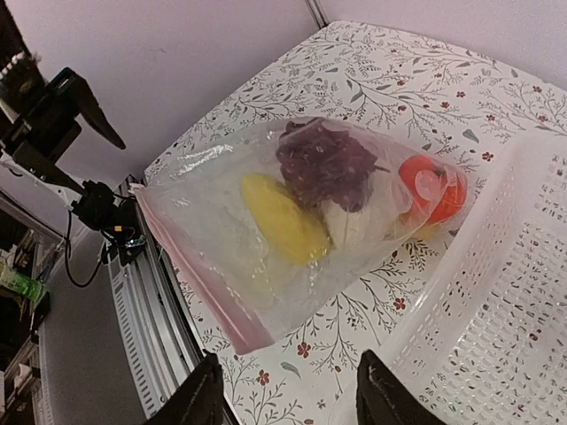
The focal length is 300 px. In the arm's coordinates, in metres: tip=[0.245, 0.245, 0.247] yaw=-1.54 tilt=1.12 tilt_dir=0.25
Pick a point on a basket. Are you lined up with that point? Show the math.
Basket: at (477, 350)
Spot straight below the gripper: (383, 381)
Offset right in the image ≈ 0.103 m
Offset up in the image ≈ 0.012 m
Image right, in the arm's axes = (cos(yaw), sin(yaw)) = (cos(-1.54), sin(-1.54)) = (0.031, -1.000)
Image up, in the arm's axes = (-sin(yaw), cos(yaw)) = (1.000, 0.031)
Move = offset right × image right + offset up × image up = 0.103 × (0.031, -1.000) + 0.012 × (1.000, 0.031) = (0.015, -0.103) m
Target = tip + move = (0.245, 0.245) + (0.015, -0.103) = (0.260, 0.142) m
Length of the move = √(0.015² + (-0.103)²) = 0.104 m
Lined up (within 0.02 m)? 0.104 ≥ 0.02, so no
